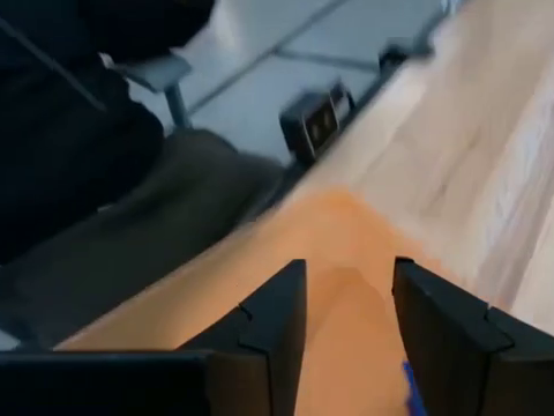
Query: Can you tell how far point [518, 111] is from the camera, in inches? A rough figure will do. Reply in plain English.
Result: In this image, the depth of point [518, 111] is roughly 12 in.
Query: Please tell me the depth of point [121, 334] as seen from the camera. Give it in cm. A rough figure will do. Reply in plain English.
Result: In camera coordinates, point [121, 334] has a depth of 21 cm.
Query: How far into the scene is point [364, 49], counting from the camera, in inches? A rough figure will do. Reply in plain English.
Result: The camera is separated from point [364, 49] by 83 in.
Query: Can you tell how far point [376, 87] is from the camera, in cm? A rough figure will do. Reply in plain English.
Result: Point [376, 87] lies at roughly 39 cm from the camera.
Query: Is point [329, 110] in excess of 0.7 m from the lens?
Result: No.
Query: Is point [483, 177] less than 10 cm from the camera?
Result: No.
